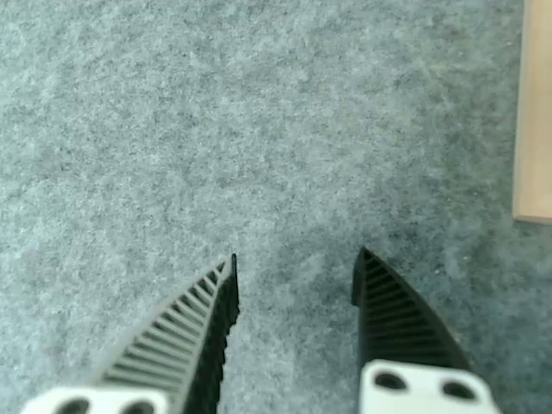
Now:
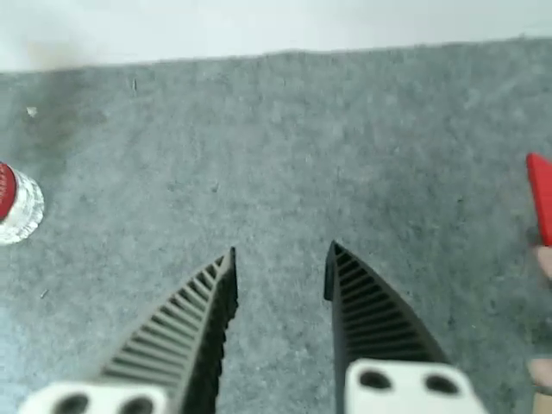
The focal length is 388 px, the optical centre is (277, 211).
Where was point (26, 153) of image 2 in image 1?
out of view
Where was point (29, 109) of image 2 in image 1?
out of view
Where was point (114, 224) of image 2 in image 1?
out of view
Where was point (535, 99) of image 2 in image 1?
out of view
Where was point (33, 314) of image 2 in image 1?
out of view
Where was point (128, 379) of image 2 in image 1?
on the gripper
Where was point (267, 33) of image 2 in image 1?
out of view
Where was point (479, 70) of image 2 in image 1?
out of view
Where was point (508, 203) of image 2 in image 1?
out of view
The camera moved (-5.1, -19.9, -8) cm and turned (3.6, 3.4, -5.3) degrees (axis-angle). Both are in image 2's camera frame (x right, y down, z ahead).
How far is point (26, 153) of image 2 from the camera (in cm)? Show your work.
Match in image 1: out of view, so can't triangulate
Depth ≈ 35.7 cm
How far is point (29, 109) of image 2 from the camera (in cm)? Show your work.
Match in image 1: out of view, so can't triangulate
Depth ≈ 37.0 cm
